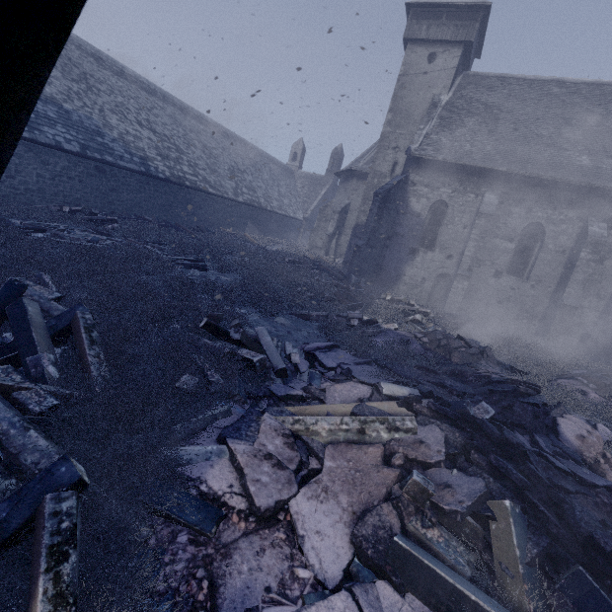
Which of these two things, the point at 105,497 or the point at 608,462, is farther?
the point at 608,462

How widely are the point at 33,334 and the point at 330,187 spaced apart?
3967 cm

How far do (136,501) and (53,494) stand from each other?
75cm

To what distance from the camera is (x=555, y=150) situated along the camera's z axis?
1456cm

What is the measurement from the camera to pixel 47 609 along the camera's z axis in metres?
1.48

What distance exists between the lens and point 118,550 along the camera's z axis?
200cm

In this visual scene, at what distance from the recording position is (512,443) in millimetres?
3444

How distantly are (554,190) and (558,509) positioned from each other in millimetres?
16066

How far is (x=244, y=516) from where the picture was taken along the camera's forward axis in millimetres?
2612

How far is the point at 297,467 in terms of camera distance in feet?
10.2

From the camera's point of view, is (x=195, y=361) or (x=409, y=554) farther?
(x=195, y=361)

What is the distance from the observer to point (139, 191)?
1727cm

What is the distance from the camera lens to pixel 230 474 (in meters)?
2.86

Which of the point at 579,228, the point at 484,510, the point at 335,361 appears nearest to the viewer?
the point at 484,510

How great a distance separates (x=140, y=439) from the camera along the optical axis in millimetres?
2847

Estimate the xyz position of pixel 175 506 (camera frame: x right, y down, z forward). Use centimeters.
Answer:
(-101, 156, 247)

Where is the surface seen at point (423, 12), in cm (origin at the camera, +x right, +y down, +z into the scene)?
(654, -1624, 1730)

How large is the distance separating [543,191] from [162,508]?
18108 millimetres

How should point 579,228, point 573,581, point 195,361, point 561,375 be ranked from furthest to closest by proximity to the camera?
1. point 579,228
2. point 561,375
3. point 195,361
4. point 573,581

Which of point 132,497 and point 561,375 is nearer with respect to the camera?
point 132,497

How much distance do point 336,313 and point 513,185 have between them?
41.1ft

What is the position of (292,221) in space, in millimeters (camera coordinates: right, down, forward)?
(-1414, -9127, 34082)

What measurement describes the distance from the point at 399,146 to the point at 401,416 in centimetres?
1884
